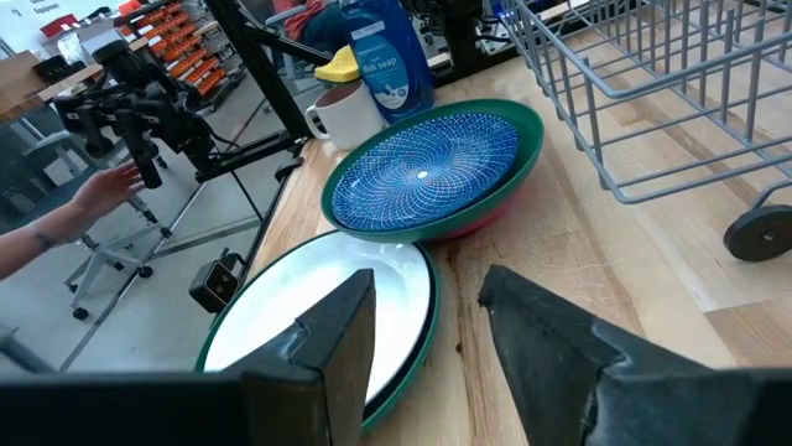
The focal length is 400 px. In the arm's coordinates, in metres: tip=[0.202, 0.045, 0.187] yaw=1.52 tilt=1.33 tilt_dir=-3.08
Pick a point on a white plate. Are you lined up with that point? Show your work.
White plate: pixel (306, 274)
Going straight down, the gripper lands: below the image
Error right in the image ≈ -0.194 m
Error up in the image ≈ 0.250 m
Image right, in the arm's axes = (cos(yaw), sin(yaw)) = (cos(1.52), sin(1.52)) = (0.051, 0.999)
Image up, in the arm's axes = (-sin(yaw), cos(yaw)) = (-0.999, 0.051)
Move = error right × image right + error up × image up = -0.194 × (0.051, 0.999) + 0.250 × (-0.999, 0.051) = (-0.260, -0.181) m
Target = tip + move = (0.202, 0.045) + (-0.260, -0.181) = (-0.058, -0.136) m
Distance to move = √((-0.260)² + (-0.181)²) = 0.317 m
Lined up (within 0.02 m)? 0.317 ≥ 0.02, so no
